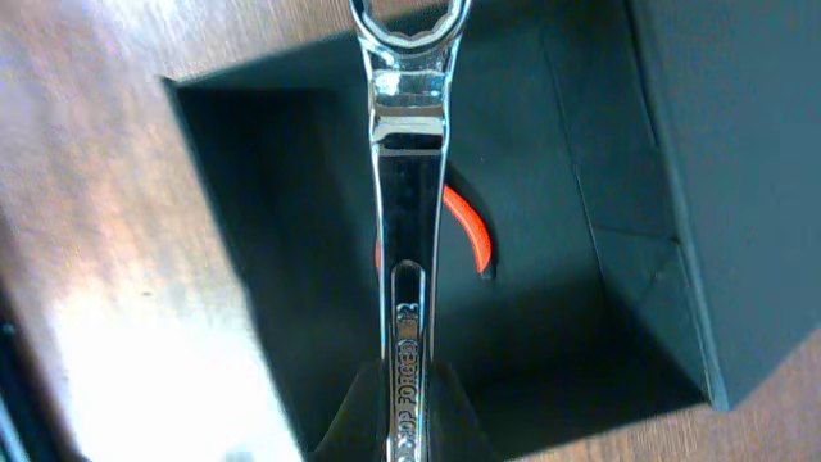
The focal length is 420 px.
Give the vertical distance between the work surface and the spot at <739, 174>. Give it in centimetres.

5.9 cm

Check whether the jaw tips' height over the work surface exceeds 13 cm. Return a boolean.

True

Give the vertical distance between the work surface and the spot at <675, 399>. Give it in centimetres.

7.3 cm

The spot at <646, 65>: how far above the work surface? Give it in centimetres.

8.0 cm

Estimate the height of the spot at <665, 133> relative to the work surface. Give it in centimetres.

8.0 cm

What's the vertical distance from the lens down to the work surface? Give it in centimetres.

25.0 cm

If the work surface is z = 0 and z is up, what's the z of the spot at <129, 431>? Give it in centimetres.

0.0 cm

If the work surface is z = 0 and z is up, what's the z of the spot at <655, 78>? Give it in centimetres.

8.0 cm

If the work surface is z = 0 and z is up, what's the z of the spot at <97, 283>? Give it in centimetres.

0.0 cm

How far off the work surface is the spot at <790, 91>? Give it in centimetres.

2.8 cm

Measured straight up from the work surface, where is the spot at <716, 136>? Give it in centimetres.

6.5 cm

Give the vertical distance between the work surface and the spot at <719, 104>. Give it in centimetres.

6.1 cm

